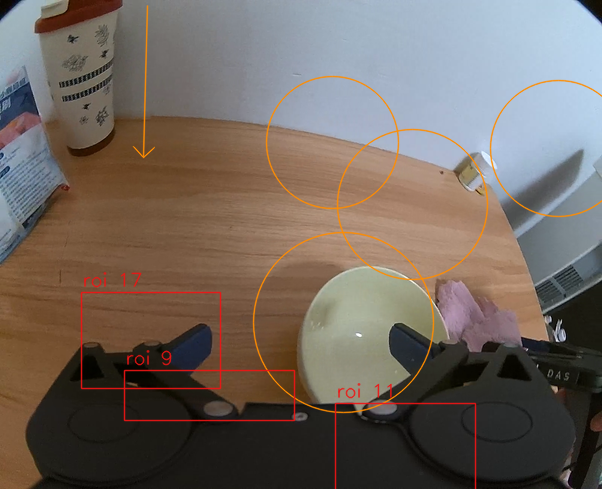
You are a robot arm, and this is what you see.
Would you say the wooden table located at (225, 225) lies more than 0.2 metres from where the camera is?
Yes.
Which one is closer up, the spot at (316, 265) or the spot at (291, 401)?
The spot at (291, 401).
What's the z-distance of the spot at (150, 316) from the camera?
0.189 metres.
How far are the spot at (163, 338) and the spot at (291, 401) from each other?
0.108 metres.
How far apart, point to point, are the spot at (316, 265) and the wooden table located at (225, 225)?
0.092 metres.
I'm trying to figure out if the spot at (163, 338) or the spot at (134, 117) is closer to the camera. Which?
The spot at (163, 338).
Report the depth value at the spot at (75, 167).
0.221 metres.
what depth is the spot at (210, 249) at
0.233 metres.
